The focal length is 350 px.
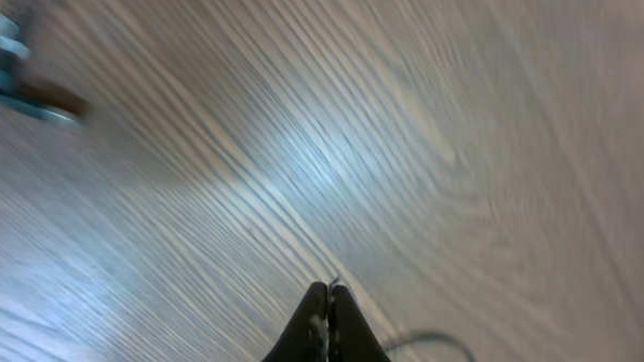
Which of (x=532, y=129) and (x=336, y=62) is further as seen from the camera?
(x=532, y=129)

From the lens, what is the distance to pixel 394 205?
0.890 feet

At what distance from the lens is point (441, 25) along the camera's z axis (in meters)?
0.247

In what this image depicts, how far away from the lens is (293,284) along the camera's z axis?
0.264m

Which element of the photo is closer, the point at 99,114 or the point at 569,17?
the point at 99,114

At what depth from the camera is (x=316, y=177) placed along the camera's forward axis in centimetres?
24.9

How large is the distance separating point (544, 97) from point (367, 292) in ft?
0.714

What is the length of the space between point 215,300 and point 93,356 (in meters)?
0.084

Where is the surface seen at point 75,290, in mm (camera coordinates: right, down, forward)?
(-156, 69, 225)

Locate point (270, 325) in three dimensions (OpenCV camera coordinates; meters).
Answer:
(-0.039, 0.109, 0.267)

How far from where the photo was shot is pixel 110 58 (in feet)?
0.660

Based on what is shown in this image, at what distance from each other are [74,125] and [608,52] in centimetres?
40.8

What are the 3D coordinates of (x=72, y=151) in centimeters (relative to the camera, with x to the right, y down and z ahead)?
(-14.5, -1.7, 20.7)

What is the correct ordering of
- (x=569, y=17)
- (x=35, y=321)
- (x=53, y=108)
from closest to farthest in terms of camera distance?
(x=53, y=108), (x=35, y=321), (x=569, y=17)

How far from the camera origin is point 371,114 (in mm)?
249

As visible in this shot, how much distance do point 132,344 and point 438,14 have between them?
12.30 inches

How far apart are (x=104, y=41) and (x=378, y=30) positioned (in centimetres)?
16.7

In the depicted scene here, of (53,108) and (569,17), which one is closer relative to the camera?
(53,108)

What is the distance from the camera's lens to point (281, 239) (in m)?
0.253

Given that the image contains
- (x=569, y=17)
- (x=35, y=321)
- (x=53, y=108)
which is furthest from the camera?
(x=569, y=17)

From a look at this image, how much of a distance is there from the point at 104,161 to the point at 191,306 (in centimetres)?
11.2

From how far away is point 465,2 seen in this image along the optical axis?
0.248 metres

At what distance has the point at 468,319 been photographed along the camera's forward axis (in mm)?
319
